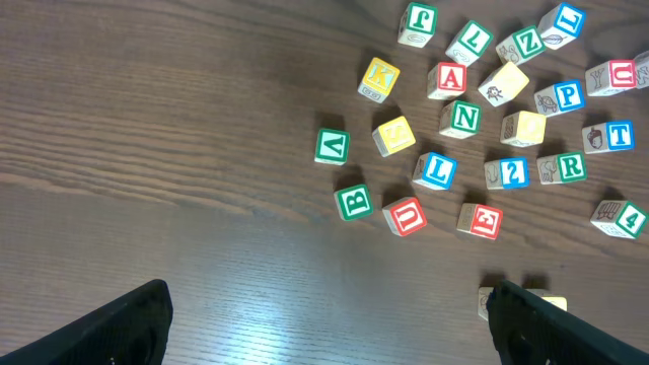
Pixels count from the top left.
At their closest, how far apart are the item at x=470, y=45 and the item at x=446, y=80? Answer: about 16 millimeters
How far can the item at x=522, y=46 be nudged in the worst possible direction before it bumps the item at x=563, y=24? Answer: about 17 millimeters
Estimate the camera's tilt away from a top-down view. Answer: about 5 deg
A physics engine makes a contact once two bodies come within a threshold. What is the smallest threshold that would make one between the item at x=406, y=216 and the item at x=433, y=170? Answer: about 18 millimeters
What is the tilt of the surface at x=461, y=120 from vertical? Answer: about 89 deg
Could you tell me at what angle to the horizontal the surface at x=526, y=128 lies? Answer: about 1 deg
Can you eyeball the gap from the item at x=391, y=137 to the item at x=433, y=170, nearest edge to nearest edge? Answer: about 17 millimeters
